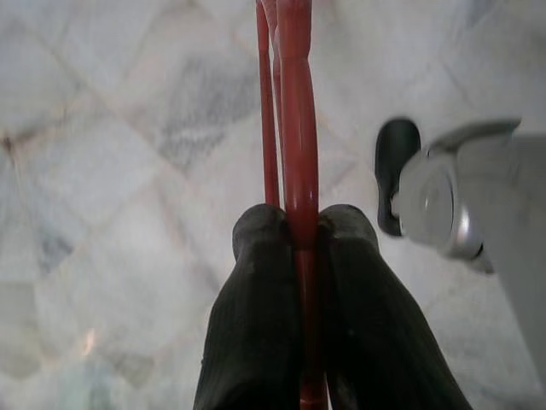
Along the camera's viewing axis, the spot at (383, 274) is 67 millimetres out.
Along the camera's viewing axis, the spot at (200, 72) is 610 millimetres out.
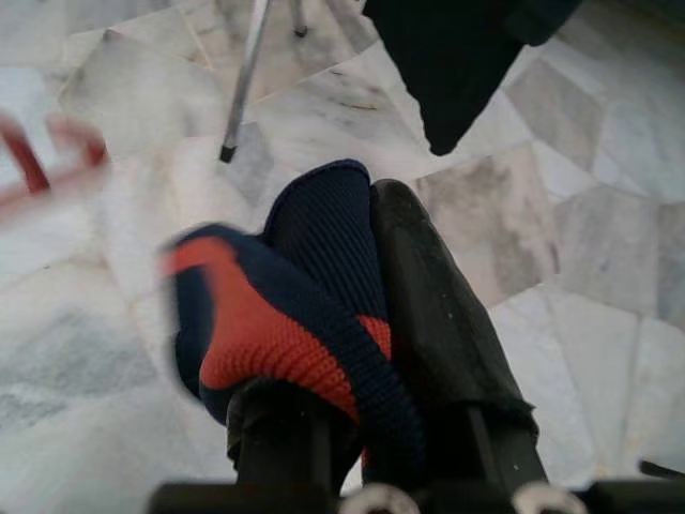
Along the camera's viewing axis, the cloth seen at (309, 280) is 63 millimetres out.
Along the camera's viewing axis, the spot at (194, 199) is 821 millimetres out.
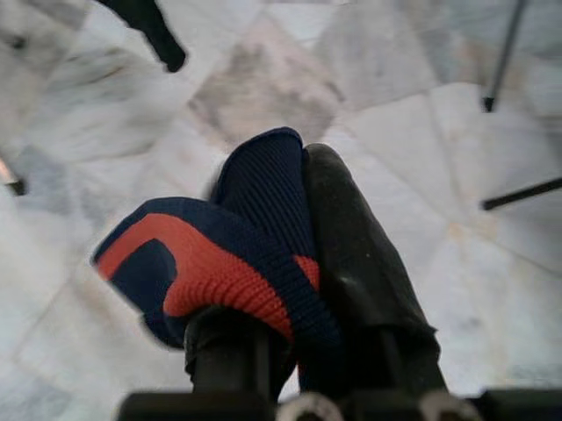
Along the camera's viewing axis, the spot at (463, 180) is 795 millimetres out.
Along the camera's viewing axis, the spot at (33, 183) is 772 millimetres out.
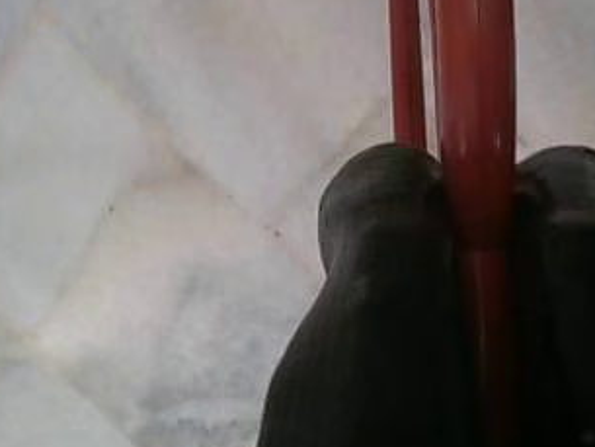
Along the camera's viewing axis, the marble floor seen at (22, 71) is 715 millimetres out.
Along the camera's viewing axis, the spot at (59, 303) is 771 millimetres out.
